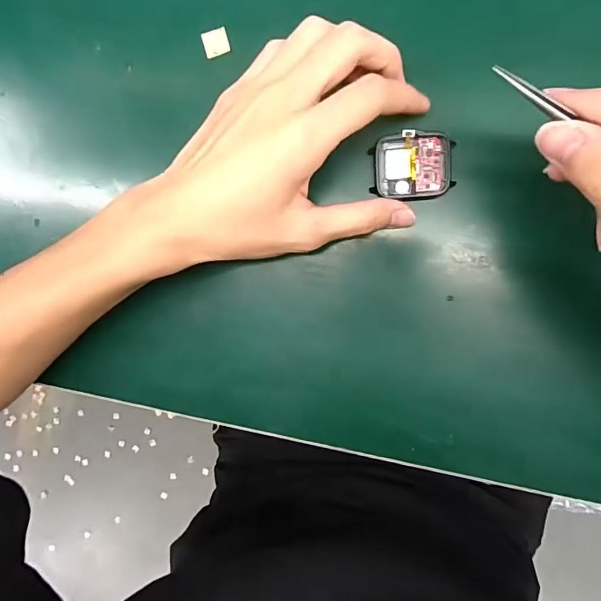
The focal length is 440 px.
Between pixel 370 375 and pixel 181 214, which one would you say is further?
pixel 370 375

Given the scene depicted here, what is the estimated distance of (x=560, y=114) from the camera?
0.576ft

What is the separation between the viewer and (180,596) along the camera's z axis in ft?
0.92

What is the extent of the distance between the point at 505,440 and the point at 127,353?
0.27m

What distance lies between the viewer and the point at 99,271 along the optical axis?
24.6 centimetres

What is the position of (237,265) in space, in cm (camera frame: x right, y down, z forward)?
(-4.4, -2.4, 30.2)

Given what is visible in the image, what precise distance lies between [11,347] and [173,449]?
95.1 cm

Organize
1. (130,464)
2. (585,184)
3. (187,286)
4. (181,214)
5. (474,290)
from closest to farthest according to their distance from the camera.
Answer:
(585,184)
(181,214)
(187,286)
(474,290)
(130,464)

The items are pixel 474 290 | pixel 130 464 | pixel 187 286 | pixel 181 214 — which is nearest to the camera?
pixel 181 214

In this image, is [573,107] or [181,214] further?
[181,214]

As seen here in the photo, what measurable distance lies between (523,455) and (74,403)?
1147 millimetres

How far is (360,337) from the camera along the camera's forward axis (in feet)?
1.14

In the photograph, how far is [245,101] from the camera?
0.738 ft

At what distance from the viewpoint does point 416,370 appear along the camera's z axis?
0.34 meters

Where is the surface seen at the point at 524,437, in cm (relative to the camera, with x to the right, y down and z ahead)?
(15.7, 9.6, 30.7)

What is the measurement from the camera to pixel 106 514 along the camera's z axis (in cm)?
116.7

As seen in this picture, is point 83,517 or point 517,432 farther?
point 83,517

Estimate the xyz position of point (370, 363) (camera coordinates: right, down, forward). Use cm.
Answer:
(5.7, 5.0, 35.0)

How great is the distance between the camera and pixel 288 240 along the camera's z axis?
0.797 ft

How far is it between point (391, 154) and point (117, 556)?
128.2 cm

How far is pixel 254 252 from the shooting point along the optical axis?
246mm

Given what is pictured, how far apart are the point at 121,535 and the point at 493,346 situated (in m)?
1.18

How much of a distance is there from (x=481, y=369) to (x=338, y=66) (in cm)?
23.2
